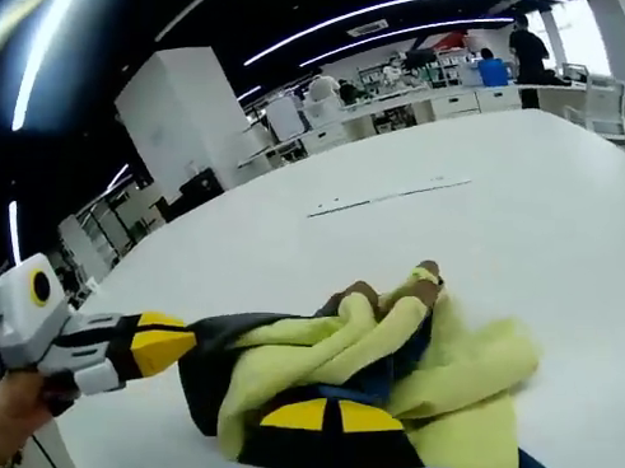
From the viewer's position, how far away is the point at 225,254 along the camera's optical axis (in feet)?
1.769

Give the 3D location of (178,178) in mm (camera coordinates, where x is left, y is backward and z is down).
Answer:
(1524, -2778, -679)

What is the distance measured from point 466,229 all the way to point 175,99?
2.963m

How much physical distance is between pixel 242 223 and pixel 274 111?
1982 millimetres

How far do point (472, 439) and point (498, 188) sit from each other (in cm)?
34.7

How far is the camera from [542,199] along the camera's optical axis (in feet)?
0.859

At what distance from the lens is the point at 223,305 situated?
0.366m

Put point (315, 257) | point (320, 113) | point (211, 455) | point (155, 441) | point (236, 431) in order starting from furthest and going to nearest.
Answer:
point (320, 113), point (315, 257), point (155, 441), point (211, 455), point (236, 431)

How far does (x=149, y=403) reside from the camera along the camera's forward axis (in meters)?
0.240

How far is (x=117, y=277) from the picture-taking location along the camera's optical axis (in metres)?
1.029

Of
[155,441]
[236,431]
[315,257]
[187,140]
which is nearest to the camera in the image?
[236,431]

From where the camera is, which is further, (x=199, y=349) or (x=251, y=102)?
(x=251, y=102)

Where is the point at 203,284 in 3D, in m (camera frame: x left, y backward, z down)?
(0.204, -0.462, 0.088)

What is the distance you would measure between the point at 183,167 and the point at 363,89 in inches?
171.78

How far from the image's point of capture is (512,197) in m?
0.293

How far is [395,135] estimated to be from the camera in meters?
0.870

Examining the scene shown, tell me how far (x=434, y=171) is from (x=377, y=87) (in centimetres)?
576.5

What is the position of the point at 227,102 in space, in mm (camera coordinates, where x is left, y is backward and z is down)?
(1060, -2961, -1678)

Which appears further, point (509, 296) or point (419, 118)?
point (419, 118)

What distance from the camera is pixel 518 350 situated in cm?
12.6

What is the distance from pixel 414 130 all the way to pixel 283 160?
248.6 cm

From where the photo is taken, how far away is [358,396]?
115 millimetres

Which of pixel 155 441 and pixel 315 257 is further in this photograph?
pixel 315 257
